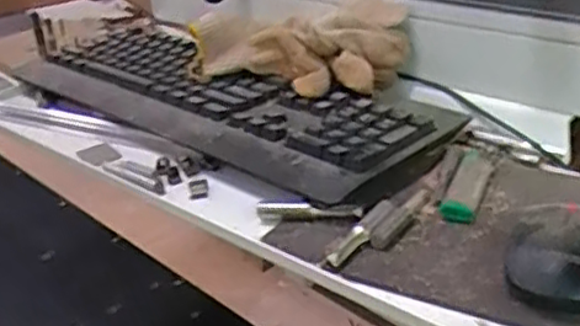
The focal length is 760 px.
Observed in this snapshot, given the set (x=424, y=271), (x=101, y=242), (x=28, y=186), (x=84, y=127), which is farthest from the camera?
(x=28, y=186)

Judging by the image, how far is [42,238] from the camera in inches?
36.33

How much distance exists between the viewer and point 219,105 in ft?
2.058

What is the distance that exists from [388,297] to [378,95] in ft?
0.715

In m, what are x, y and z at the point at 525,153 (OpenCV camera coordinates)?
(0.172, -0.007, 0.563)

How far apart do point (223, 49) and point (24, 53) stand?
46.9 centimetres

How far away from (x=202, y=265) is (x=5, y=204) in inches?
42.66

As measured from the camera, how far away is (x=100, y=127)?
69.3cm

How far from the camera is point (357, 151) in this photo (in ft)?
1.765

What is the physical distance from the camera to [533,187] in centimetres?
53.9

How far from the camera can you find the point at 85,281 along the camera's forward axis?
830 mm

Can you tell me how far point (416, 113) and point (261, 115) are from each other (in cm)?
12.2

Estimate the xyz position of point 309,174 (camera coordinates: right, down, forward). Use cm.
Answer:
(1.4, 0.8, 53.3)

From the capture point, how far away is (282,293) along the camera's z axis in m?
2.030

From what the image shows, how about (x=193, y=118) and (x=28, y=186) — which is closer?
(x=193, y=118)

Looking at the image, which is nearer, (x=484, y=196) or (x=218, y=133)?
(x=484, y=196)

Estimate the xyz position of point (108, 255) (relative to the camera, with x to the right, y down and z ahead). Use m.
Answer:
(-0.209, 0.106, 0.875)

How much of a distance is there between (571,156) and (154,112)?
33.5cm

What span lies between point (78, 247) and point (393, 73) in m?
0.462

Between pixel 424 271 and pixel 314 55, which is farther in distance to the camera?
pixel 314 55

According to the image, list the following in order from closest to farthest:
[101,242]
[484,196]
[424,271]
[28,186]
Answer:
[424,271], [484,196], [101,242], [28,186]

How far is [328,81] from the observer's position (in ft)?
2.075

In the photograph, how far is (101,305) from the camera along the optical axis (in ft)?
2.587
